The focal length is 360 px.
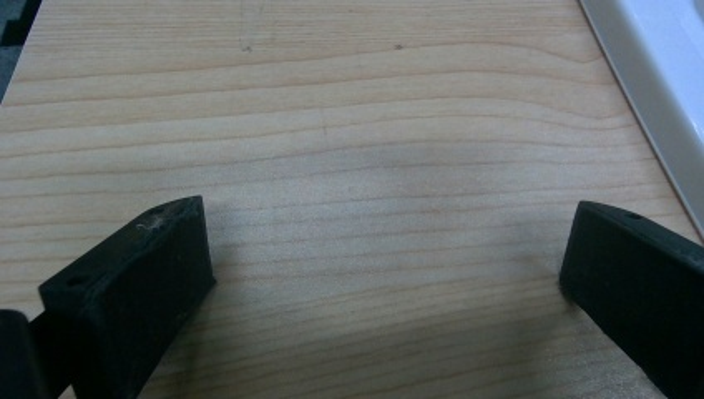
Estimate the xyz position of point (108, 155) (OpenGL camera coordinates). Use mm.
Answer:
(-77, 14, -113)

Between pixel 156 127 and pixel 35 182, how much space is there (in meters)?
0.038

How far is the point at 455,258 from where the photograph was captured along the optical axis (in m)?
0.099

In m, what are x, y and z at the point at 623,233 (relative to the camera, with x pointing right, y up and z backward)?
(0.052, -0.006, -0.069)

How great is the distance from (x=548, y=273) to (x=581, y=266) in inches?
0.77

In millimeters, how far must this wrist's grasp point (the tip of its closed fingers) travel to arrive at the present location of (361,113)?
37

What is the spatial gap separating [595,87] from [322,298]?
116 millimetres

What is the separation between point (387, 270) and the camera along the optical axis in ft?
0.321

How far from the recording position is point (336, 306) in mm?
94

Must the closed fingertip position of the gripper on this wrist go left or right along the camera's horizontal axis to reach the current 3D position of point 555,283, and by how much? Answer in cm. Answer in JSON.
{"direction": "right", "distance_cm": 4.5}

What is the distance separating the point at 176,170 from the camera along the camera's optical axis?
0.362 ft

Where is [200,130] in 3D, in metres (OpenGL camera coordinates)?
(-0.049, 0.022, -0.117)

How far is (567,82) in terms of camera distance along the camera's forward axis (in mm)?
125

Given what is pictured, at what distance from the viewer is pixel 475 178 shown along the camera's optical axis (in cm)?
10.9

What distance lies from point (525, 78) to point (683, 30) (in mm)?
62

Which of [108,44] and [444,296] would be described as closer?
[444,296]

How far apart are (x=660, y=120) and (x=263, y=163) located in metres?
0.130

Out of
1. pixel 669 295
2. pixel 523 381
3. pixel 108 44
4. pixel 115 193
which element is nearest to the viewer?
pixel 669 295

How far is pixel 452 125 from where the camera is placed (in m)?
0.117

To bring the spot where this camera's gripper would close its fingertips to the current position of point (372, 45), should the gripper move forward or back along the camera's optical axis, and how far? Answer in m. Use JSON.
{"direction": "forward", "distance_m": 0.019}

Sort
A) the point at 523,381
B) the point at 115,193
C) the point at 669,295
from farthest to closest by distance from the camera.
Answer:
the point at 115,193, the point at 523,381, the point at 669,295

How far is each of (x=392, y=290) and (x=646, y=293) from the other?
0.174 ft

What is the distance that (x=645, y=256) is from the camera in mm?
64

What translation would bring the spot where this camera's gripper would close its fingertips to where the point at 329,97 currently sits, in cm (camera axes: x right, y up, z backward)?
(-1.7, 4.2, -0.9)

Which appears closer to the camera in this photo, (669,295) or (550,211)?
(669,295)

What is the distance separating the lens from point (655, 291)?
0.207 feet

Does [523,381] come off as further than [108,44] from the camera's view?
No
